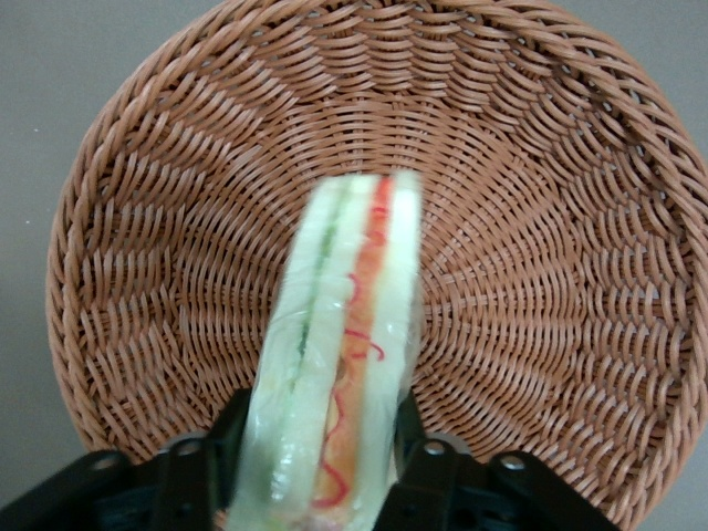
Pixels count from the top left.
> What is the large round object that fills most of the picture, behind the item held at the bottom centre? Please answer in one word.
Basket
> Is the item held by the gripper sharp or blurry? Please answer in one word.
Blurry
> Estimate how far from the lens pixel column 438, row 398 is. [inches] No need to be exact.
9 inches
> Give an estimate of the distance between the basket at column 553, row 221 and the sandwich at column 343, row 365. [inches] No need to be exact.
5 inches
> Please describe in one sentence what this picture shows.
A black gripper holds a plastic-wrapped sandwich with red sauce over a round, brown woven basket on a grey surface.
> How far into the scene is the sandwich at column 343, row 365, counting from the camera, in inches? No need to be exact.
6 inches
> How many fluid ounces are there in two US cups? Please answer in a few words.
16 US fluid ounces
